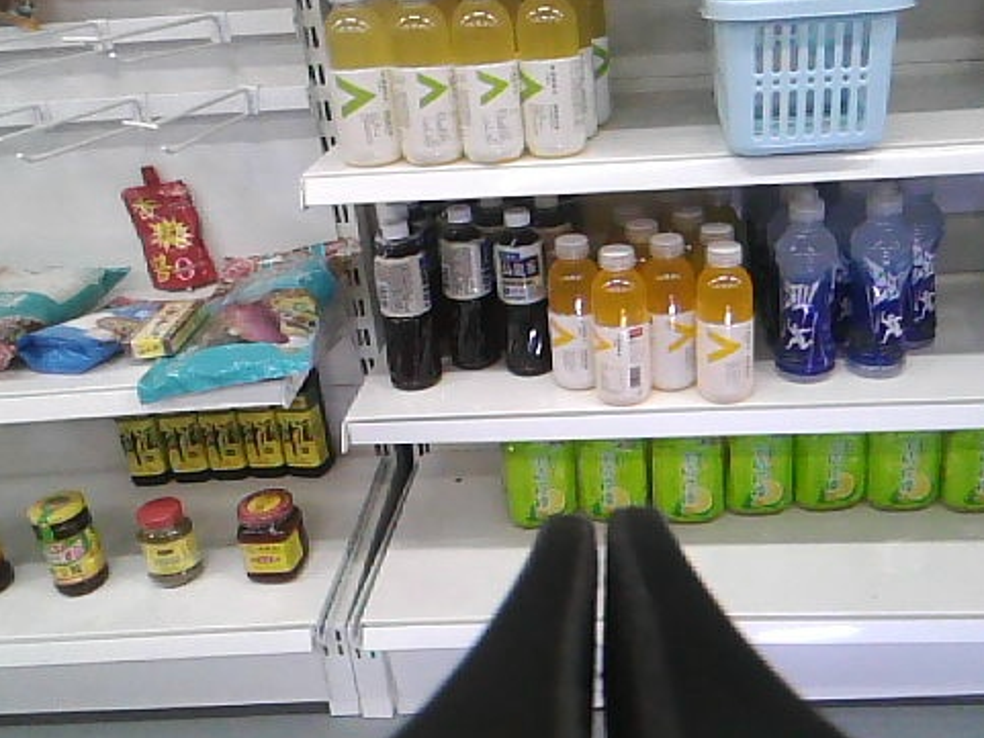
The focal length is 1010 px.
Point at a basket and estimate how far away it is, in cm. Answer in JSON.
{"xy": [802, 39], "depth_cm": 96.8}
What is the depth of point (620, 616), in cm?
9.7
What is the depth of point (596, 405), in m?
1.101
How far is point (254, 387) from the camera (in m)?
1.172
